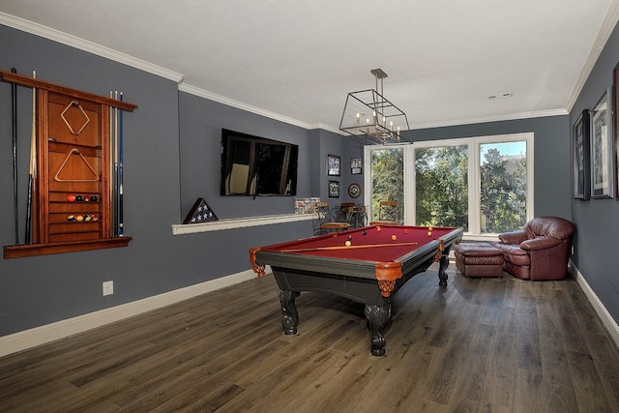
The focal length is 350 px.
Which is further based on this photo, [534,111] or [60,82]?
[534,111]

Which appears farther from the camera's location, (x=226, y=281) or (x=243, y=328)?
(x=226, y=281)

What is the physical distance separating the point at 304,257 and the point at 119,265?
207 cm

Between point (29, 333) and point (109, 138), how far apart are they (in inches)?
72.9

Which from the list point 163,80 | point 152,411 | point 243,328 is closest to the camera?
point 152,411

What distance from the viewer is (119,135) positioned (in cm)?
352

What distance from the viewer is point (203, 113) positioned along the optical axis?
15.8ft

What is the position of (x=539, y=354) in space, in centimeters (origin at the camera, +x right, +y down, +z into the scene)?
(175, 112, 263)

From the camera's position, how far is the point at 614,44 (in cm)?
288

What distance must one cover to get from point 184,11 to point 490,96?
4.33m

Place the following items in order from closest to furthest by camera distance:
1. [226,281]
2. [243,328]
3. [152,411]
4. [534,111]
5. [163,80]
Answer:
[152,411] < [243,328] < [163,80] < [226,281] < [534,111]

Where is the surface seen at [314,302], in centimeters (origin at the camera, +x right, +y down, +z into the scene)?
(6, 112, 404)

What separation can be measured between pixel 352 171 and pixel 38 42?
5.97 meters

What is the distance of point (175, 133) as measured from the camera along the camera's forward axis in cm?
410

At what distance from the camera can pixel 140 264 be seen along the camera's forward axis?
12.2ft

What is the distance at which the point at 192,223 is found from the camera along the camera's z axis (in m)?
4.39

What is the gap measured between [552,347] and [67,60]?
4.84 meters

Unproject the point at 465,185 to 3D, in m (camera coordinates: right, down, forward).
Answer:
(3.05, -0.42, 6.75)

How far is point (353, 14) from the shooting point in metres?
2.78

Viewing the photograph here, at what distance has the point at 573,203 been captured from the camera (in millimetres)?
5578

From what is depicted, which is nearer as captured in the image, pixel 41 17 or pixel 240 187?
pixel 41 17

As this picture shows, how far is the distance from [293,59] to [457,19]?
1618mm

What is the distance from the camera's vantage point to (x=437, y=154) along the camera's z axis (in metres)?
7.01
